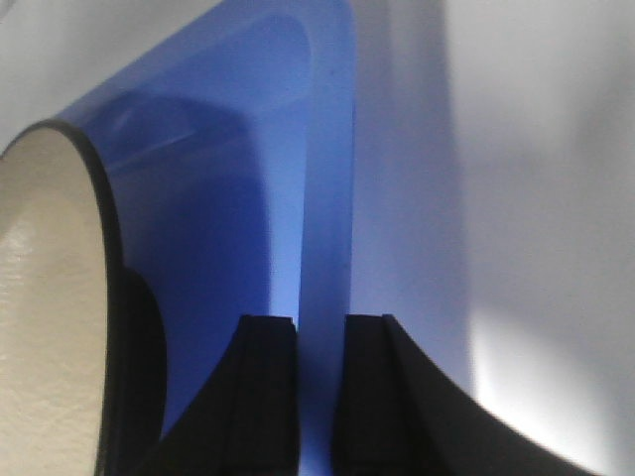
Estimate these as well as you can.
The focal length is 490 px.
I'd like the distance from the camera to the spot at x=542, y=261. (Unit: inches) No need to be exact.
6 inches
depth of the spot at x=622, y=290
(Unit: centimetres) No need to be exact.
13 centimetres
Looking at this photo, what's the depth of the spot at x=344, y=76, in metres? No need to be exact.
0.12 metres
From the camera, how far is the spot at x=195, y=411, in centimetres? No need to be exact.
7 centimetres
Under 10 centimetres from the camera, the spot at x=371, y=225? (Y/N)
N
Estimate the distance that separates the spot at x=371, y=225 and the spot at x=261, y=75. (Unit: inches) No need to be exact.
3 inches
